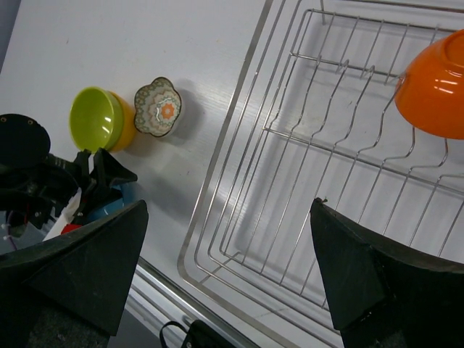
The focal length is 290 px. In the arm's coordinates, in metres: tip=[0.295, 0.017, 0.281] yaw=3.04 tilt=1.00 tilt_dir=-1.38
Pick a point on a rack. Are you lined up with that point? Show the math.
Rack: pixel (320, 130)
Where the gripper would land if lowered straight down: (314, 196)
Error right in the picture ~ 0.009 m
Error up in the picture ~ 0.089 m
Picture right, in the arm's axes = (cos(yaw), sin(yaw)) = (cos(3.04), sin(3.04)) = (-0.995, 0.101)
Picture up, in the arm's axes = (-sin(yaw), cos(yaw)) = (-0.101, -0.995)
Move = error right * picture right + error up * picture up = 0.009 * (-0.995, 0.101) + 0.089 * (-0.101, -0.995) = (-0.018, -0.088) m
Goal = tip + move = (0.295, 0.017) + (-0.018, -0.088) = (0.277, -0.071) m
Distance to move = sqrt((-0.018)**2 + (-0.088)**2) = 0.090 m
Lined up (within 0.02 m)? 0.090 >= 0.02, so no
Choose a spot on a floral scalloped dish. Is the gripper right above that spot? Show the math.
Floral scalloped dish: pixel (158, 101)
Where the gripper would land if lowered straight down: (314, 196)
Error right in the picture ~ -0.265 m
Error up in the picture ~ 0.163 m
Picture right, in the arm's axes = (cos(yaw), sin(yaw)) = (cos(3.04), sin(3.04)) = (-0.995, 0.101)
Picture up, in the arm's axes = (-sin(yaw), cos(yaw)) = (-0.101, -0.995)
Move = error right * picture right + error up * picture up = -0.265 * (-0.995, 0.101) + 0.163 * (-0.101, -0.995) = (0.247, -0.189) m
Goal = tip + move = (0.295, 0.017) + (0.247, -0.189) = (0.542, -0.172) m
Distance to move = sqrt(0.247**2 + (-0.189)**2) = 0.311 m
Lined up (within 0.02 m)? 0.311 >= 0.02, so no
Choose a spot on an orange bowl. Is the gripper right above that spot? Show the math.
Orange bowl: pixel (429, 98)
Where the gripper would land if lowered straight down: (314, 196)
Error right in the picture ~ 0.123 m
Error up in the picture ~ 0.096 m
Picture right, in the arm's axes = (cos(yaw), sin(yaw)) = (cos(3.04), sin(3.04)) = (-0.995, 0.101)
Picture up, in the arm's axes = (-sin(yaw), cos(yaw)) = (-0.101, -0.995)
Move = error right * picture right + error up * picture up = 0.123 * (-0.995, 0.101) + 0.096 * (-0.101, -0.995) = (-0.132, -0.083) m
Goal = tip + move = (0.295, 0.017) + (-0.132, -0.083) = (0.163, -0.066) m
Distance to move = sqrt((-0.132)**2 + (-0.083)**2) = 0.156 m
Lined up (within 0.02 m)? 0.156 >= 0.02, so no
